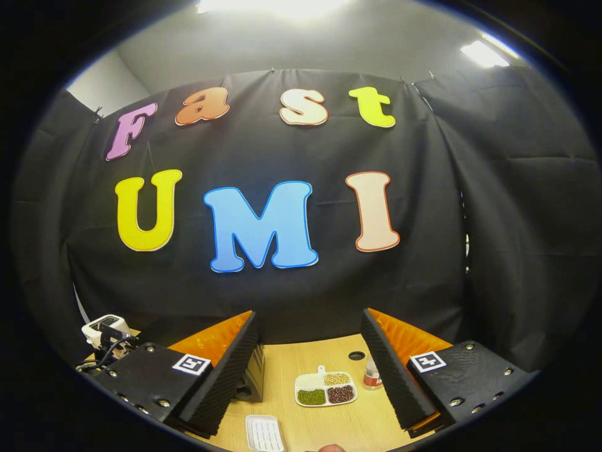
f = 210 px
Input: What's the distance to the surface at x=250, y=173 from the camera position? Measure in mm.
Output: About 710 mm.
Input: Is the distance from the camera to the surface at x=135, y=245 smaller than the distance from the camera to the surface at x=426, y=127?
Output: Yep.
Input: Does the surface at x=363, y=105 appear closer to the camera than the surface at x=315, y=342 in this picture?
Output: Nope.
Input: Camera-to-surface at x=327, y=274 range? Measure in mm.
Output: About 699 mm.
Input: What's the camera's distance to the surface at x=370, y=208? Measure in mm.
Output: About 747 mm.
